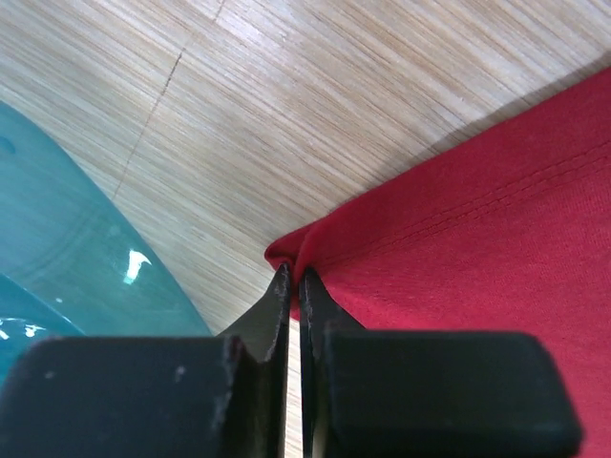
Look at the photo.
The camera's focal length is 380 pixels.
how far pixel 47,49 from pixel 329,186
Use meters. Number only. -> 0.101
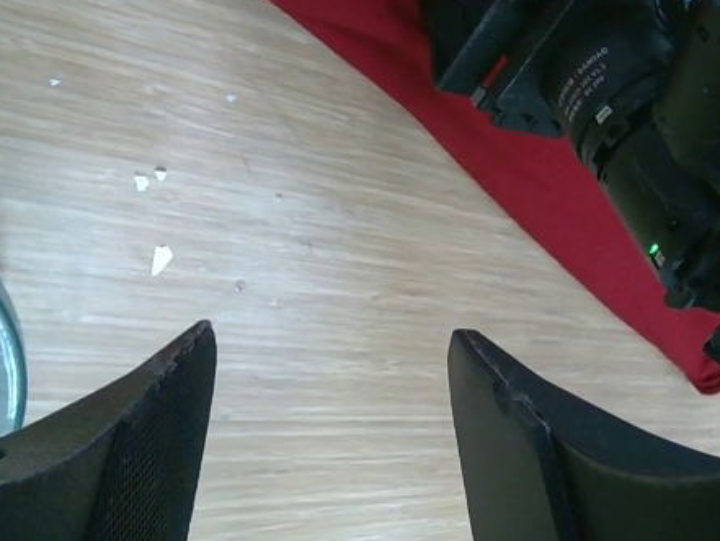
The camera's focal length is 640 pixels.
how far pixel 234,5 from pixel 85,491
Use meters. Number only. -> 0.281
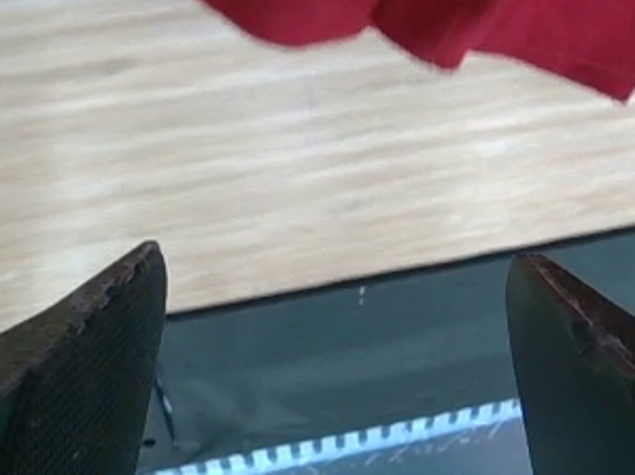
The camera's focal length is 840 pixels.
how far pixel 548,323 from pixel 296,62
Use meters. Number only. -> 0.145
